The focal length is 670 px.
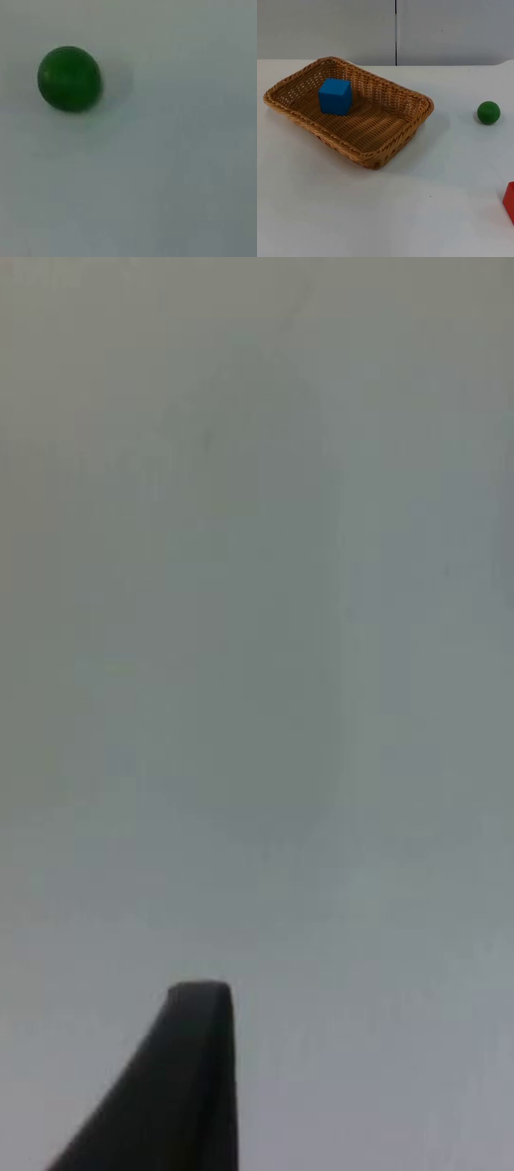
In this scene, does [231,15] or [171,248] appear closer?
[171,248]

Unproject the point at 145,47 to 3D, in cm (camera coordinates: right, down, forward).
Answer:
(1.3, -6.1, 51.4)

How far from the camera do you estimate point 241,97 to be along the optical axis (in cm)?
48.0

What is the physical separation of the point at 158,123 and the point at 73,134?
60 millimetres

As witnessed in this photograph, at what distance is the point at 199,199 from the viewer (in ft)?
1.45

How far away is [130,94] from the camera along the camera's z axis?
49.2 centimetres

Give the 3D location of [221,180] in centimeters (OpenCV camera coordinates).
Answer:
(6.2, 3.4, 44.6)

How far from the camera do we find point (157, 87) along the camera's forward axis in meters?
0.49

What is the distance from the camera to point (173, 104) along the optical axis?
48.3 cm

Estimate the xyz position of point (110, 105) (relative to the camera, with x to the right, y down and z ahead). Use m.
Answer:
(-0.013, -0.016, 0.489)

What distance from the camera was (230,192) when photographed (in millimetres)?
441

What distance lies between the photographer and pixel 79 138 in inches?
18.77

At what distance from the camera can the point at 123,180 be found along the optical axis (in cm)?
45.5

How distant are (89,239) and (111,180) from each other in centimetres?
4.5

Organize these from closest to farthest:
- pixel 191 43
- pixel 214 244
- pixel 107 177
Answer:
pixel 214 244 → pixel 107 177 → pixel 191 43

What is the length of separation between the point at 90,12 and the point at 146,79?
0.08 metres

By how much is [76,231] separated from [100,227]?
1.5cm

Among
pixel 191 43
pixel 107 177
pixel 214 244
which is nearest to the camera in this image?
pixel 214 244

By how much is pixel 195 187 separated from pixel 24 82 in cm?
15.3

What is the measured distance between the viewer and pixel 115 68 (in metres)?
0.51

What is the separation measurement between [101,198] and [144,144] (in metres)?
0.05

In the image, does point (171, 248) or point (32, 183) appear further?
point (32, 183)
